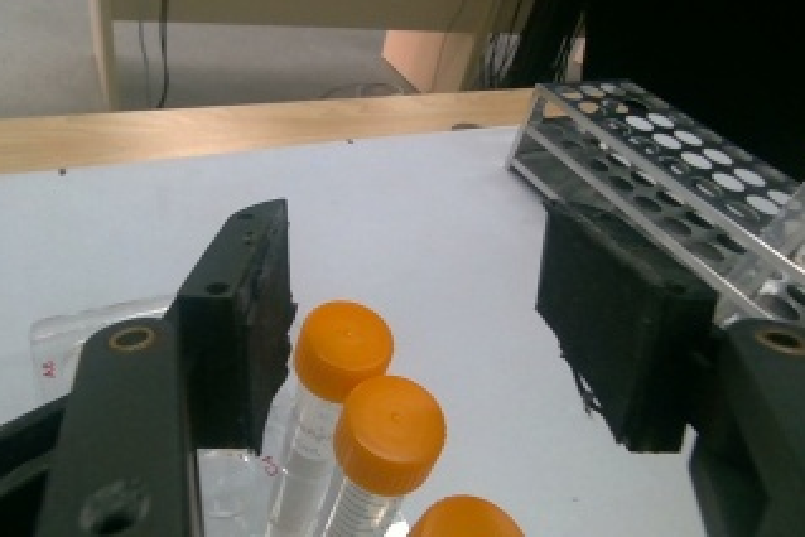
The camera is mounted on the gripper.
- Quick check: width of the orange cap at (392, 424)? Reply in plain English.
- Somewhere near 2.0 centimeters.
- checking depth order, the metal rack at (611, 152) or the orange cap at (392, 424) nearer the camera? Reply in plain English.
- The orange cap.
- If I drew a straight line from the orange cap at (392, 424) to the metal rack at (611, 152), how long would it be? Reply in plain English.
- Approximately 32.5 centimeters.
